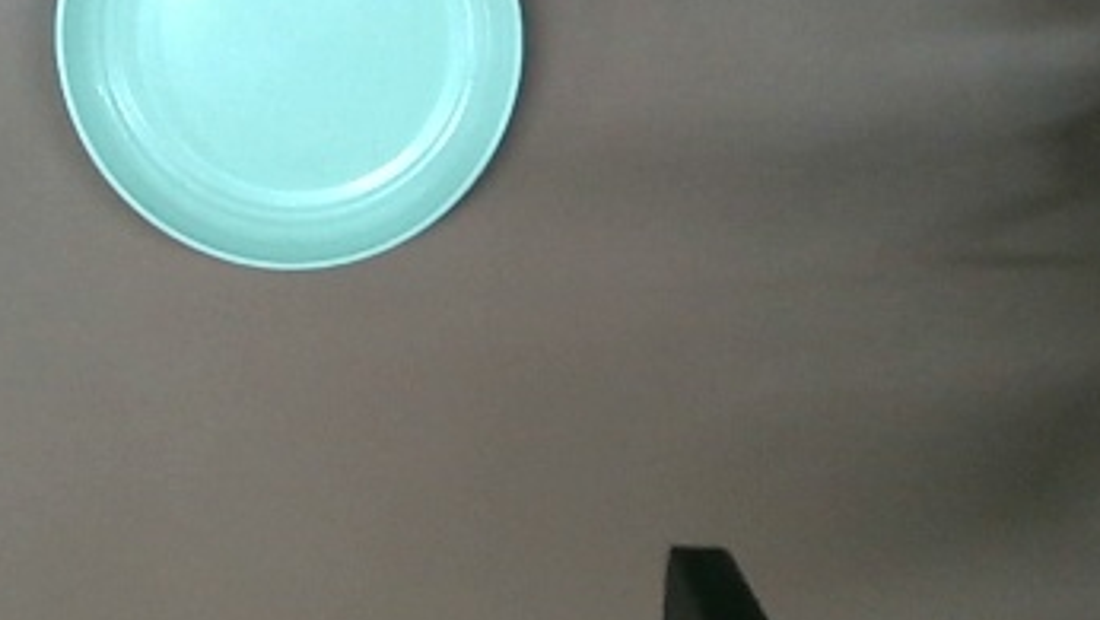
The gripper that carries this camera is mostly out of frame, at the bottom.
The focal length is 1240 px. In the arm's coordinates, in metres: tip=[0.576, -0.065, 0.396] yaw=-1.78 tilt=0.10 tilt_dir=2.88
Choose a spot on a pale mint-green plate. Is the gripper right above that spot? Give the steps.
Pale mint-green plate: pixel (290, 1)
Going straight down, the gripper lands at: (363, 129)
Error right in the picture ≈ -0.030 m
Error up in the picture ≈ 0.057 m
Picture right, in the arm's axes = (cos(yaw), sin(yaw)) = (cos(-1.78), sin(-1.78)) = (-0.208, -0.978)
Picture up, in the arm's axes = (-sin(yaw), cos(yaw)) = (0.978, -0.208)
Move = error right * picture right + error up * picture up = -0.030 * (-0.208, -0.978) + 0.057 * (0.978, -0.208) = (0.062, 0.017) m
New position = tip + move = (0.576, -0.065) + (0.062, 0.017) = (0.638, -0.048) m
Distance to move = sqrt(0.062^2 + 0.017^2) = 0.064 m
Lined up (within 0.02 m)? 0.064 >= 0.02, so no
